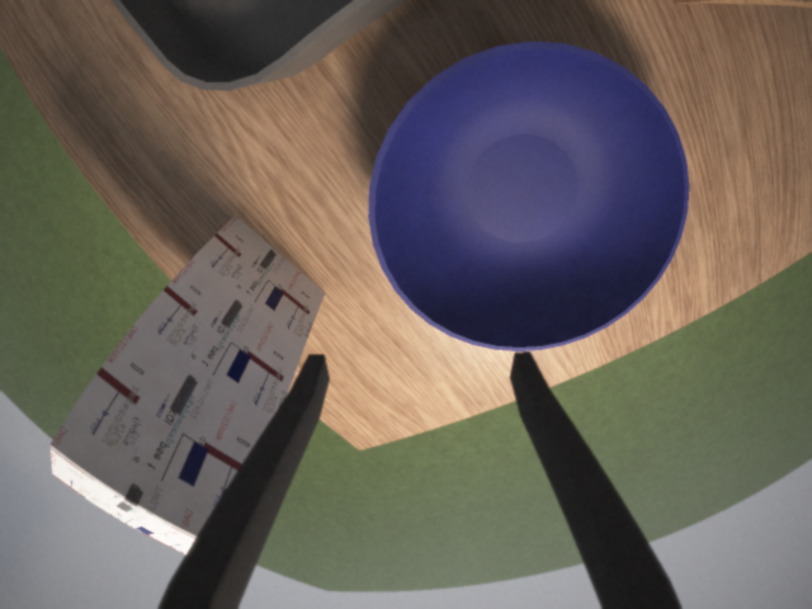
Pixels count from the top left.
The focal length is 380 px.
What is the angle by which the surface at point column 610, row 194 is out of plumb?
about 56 degrees
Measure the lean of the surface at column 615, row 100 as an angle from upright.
about 34 degrees
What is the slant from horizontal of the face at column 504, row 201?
about 0 degrees
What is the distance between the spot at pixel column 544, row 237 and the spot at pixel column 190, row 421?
about 0.21 m
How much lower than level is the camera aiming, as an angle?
about 53 degrees
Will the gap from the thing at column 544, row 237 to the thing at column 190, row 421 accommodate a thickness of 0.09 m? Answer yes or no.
no
